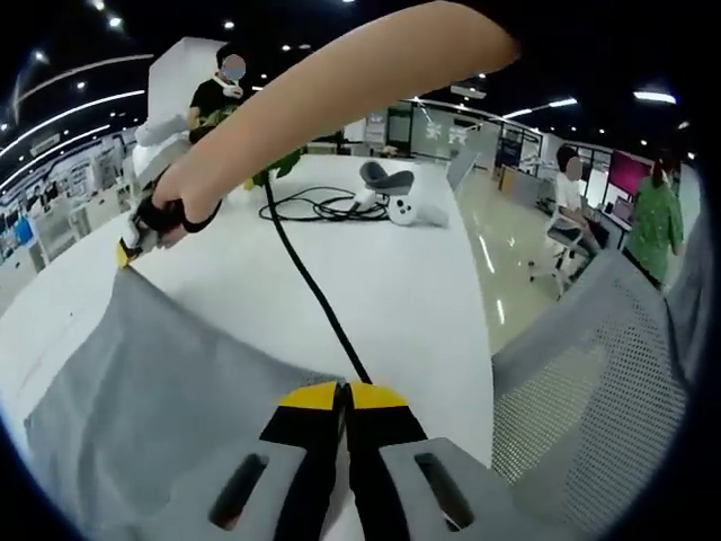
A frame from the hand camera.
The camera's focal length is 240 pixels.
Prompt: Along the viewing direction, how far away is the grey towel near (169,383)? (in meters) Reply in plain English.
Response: The grey towel near (169,383) has a depth from the camera of 0.16 meters.

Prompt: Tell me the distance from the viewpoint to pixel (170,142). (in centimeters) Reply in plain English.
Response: The z-distance from the camera to pixel (170,142) is 15 centimeters.

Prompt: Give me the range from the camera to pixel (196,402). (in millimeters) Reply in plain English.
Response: Measured from the camera, pixel (196,402) is 152 millimeters away.

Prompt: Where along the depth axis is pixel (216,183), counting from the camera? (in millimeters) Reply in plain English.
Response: Pixel (216,183) has a depth from the camera of 149 millimeters.

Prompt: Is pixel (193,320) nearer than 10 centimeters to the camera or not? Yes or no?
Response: No

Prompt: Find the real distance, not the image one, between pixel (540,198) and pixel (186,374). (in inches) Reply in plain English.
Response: A straight line from pixel (540,198) to pixel (186,374) would be 258 inches long.

